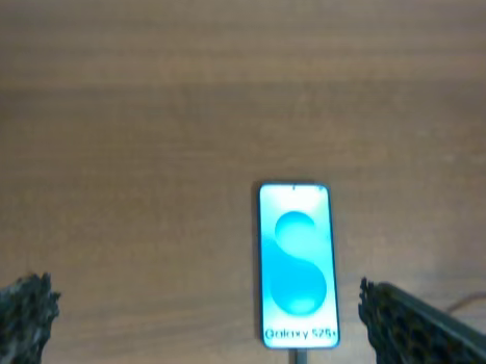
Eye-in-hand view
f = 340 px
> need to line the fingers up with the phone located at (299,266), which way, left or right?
Right.
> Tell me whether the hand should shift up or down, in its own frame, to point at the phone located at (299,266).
Down.
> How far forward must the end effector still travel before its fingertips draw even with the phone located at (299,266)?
19.1 cm.
